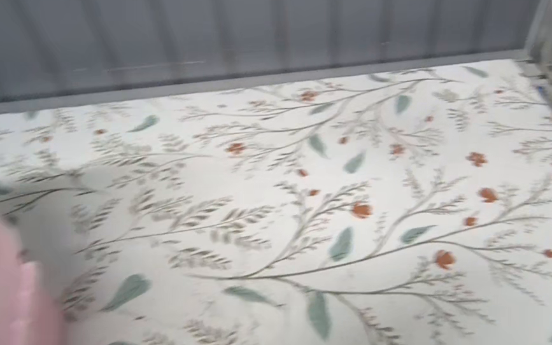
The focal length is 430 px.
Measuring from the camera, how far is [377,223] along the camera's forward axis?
322 millimetres

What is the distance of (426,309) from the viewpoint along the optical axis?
26.9cm

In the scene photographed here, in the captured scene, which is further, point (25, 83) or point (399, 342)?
point (25, 83)

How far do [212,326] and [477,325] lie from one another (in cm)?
17.3

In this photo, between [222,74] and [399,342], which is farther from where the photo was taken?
[222,74]

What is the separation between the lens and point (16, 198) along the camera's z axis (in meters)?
0.384

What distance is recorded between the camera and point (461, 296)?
271mm

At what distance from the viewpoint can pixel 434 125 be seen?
38.9 cm

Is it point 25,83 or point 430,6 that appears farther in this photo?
point 25,83

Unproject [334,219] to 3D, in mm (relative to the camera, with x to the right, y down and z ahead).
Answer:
(47, 35, 330)

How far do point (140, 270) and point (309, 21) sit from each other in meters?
0.286

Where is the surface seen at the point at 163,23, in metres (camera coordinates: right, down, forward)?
(-0.102, -0.133, 0.461)

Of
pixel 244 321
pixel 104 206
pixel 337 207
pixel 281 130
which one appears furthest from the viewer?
pixel 281 130

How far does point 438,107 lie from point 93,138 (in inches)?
12.49

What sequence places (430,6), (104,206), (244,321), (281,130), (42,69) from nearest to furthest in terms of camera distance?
(244,321) → (104,206) → (281,130) → (430,6) → (42,69)

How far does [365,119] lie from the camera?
0.405 metres

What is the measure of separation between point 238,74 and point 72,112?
0.531 feet

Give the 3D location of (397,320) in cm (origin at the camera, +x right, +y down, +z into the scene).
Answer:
(8.0, 9.2, 26.7)

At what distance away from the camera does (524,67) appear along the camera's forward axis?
0.461 metres

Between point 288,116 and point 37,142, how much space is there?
0.216 metres

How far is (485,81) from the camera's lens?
0.426 meters

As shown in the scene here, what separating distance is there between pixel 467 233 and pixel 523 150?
0.365 ft

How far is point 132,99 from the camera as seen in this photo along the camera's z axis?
18.08 inches
